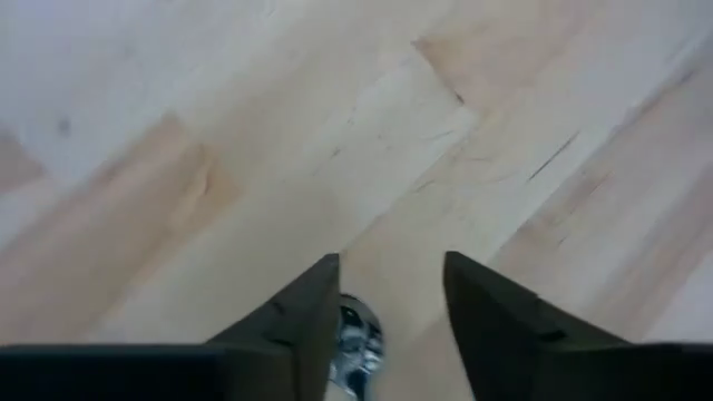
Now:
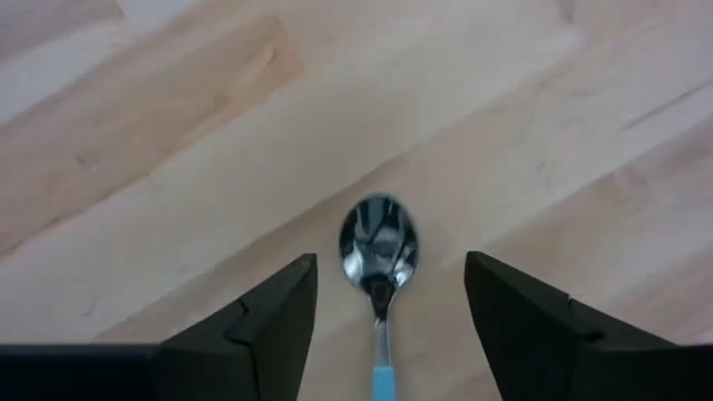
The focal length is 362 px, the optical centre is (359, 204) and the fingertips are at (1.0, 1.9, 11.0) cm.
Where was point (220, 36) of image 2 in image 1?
[150, 174]
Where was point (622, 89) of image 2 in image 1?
[518, 148]
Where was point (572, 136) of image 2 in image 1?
[488, 196]
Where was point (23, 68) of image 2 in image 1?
out of view
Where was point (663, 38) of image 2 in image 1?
[538, 100]
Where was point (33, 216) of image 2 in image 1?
out of view
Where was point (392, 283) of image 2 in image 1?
[366, 372]
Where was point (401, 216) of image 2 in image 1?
[361, 313]
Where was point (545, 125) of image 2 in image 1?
[464, 192]
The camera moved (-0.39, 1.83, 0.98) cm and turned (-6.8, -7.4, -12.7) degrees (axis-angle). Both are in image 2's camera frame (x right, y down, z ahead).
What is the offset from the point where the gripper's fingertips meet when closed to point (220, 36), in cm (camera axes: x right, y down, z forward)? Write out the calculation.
Same point in image 1: (150, 174)
Lens distortion: small
Corrected for the turn = (150, 174) rotated by (6.8, 7.4, 12.7) degrees = (220, 95)
Parallax in y = 95 - 36 = 59 px
Pixels from centre = 95 - 204 = -109 px
Depth = (focal length · move down - pixels from centre · move ahead) / parallax = (362 · 1.83 - (-109) · 0.98) / 59 = (662.46 - (-106.82)) / 59 = 769.28 / 59 = 13.0 cm
Right of the camera = (x - centre x) · depth / focal length = (220 - 359) · 13.0 / 362 = -5.0 cm
Down from the camera = (y - centre y) · depth / focal length = (36 - 204) · 13.0 / 362 = -6.0 cm
Offset = (right, down, depth) - fingertips = (-5.0, -6.0, 13.0) - (1.0, 1.9, 11.0) = (-6.0, -7.9, 2.0) cm
Would the fingertips close on that exact spot? no
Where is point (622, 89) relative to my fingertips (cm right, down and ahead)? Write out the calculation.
Same point in image 1: (518, 148)
Lens distortion: small
Corrected for the turn = (518, 148) rotated by (6.8, 7.4, 12.7) degrees = (596, 143)
Parallax in y = 143 - 89 = 54 px
Pixels from centre = 143 - 204 = -61 px
Depth = (focal length · move down - pixels from centre · move ahead) / parallax = (362 · 1.83 - (-61) · 0.98) / 54 = (662.46 - (-59.78)) / 54 = 722.24 / 54 = 13.4 cm
Right of the camera ≈ 9.9 cm
Down from the camera ≈ -4.3 cm
Offset = (right, down, depth) - fingertips = (9.9, -4.3, 13.4) - (1.0, 1.9, 11.0) = (8.9, -6.2, 2.4) cm
Would the fingertips close on that exact spot? no
